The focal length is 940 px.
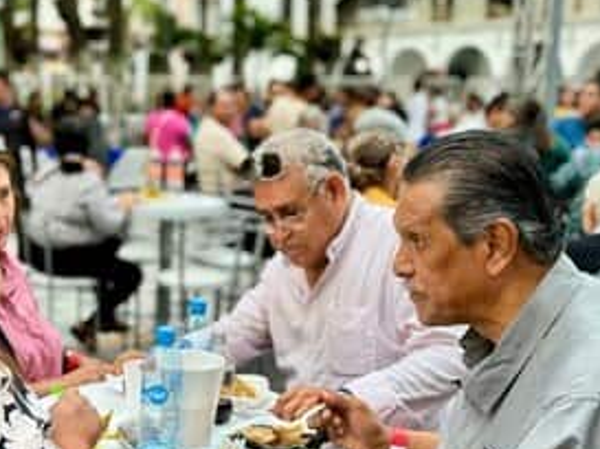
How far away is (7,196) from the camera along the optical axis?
109 inches

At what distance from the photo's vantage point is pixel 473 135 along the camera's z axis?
1563 mm

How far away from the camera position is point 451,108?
61.9 feet

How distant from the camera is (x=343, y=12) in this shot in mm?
21360

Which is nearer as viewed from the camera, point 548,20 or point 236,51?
point 548,20

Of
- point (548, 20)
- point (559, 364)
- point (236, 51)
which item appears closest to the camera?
point (559, 364)

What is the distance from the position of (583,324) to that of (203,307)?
1.32 meters

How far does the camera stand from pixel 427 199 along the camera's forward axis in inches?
59.9

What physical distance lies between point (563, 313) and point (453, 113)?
16440 millimetres

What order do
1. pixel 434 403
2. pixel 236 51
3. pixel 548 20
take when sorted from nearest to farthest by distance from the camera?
1. pixel 434 403
2. pixel 548 20
3. pixel 236 51

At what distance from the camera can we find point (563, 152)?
739 cm

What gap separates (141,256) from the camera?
6408 millimetres

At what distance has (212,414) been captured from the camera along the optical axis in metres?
1.97

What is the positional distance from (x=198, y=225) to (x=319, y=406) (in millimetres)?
4800

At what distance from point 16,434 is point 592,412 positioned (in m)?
0.75

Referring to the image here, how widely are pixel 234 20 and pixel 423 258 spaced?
2183 cm

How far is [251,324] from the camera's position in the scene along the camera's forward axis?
280 cm

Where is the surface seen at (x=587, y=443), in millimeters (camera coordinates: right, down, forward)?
(359, 278, 1246)

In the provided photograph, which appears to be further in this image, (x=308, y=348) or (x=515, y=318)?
(x=308, y=348)

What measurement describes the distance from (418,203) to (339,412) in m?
0.70

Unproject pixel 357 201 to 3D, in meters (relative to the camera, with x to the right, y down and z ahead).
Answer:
(0.15, -0.06, 2.70)

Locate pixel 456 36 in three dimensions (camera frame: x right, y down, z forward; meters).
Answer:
(6.01, -7.37, 39.14)

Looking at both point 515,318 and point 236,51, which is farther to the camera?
point 236,51
